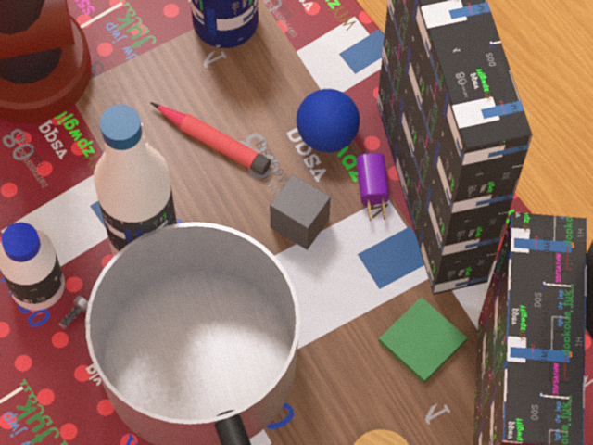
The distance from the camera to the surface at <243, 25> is 1.5 m.
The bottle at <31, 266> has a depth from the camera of 1.3 m.
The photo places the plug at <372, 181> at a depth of 1.4 m.
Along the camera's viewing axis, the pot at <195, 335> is 1.4 m out.
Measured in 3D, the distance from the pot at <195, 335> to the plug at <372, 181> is 0.2 m.
